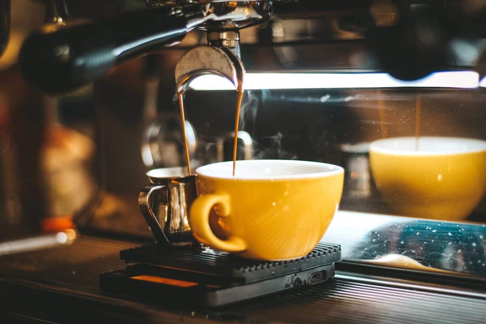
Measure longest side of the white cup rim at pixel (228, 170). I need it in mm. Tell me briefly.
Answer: Judging from the image, the white cup rim at pixel (228, 170) is about 95 mm long.
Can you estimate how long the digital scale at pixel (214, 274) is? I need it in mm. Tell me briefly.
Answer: Measured end to end, the digital scale at pixel (214, 274) is approximately 145 mm.
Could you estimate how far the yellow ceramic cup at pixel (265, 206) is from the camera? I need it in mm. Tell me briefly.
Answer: In camera coordinates, the yellow ceramic cup at pixel (265, 206) has a depth of 551 mm.
